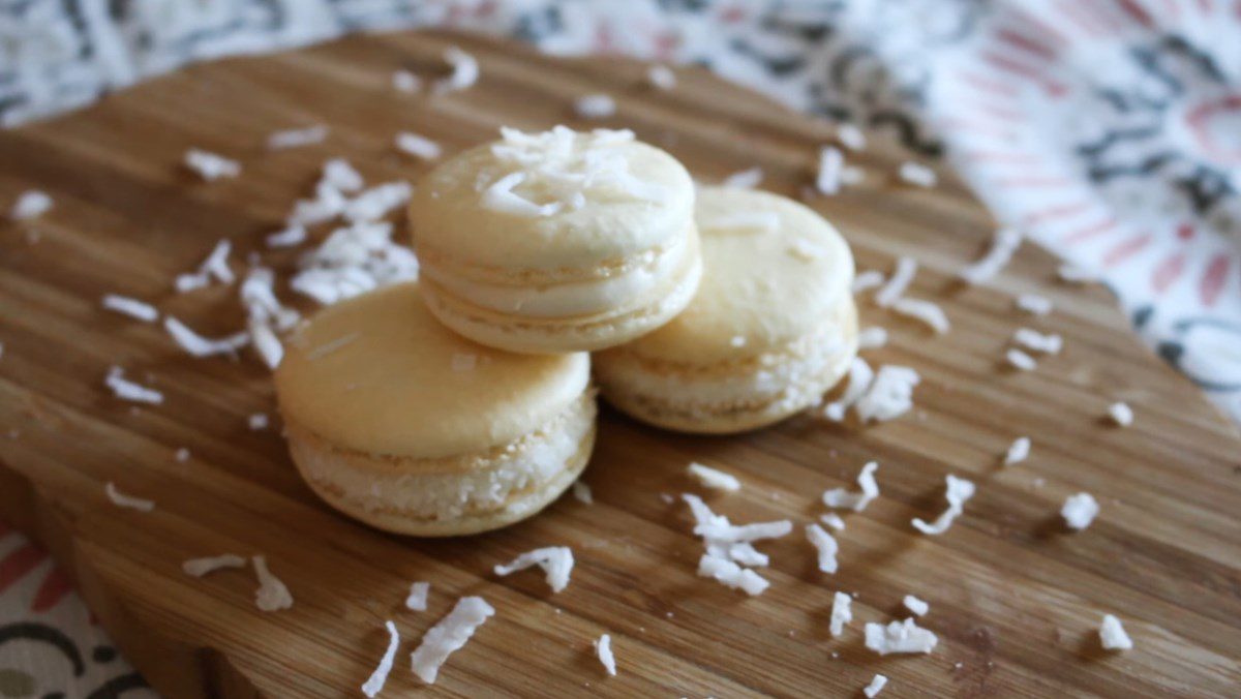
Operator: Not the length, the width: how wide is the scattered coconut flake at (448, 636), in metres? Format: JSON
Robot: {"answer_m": 0.005}
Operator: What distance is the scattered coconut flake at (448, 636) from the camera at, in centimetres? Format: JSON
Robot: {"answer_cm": 26.6}
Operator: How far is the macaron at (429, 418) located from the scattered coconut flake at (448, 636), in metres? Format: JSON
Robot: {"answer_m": 0.030}
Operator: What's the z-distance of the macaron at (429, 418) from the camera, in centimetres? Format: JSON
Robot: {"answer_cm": 26.8}
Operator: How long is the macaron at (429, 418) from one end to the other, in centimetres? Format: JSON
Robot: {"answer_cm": 4.5}
